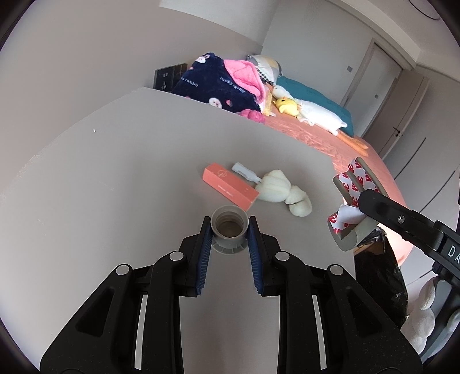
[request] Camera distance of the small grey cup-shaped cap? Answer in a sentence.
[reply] From where the picture was taken, the small grey cup-shaped cap is about 120 millimeters away.
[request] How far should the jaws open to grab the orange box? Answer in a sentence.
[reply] The span of the orange box from edge to edge is 27 millimeters.
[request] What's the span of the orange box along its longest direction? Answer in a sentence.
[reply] The estimate for the length of the orange box is 65 millimeters.
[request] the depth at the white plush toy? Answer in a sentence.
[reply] In camera coordinates, the white plush toy has a depth of 200 millimeters.
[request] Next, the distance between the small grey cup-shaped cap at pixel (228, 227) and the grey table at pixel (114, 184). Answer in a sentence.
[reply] The distance from the small grey cup-shaped cap to the grey table is 139 millimeters.
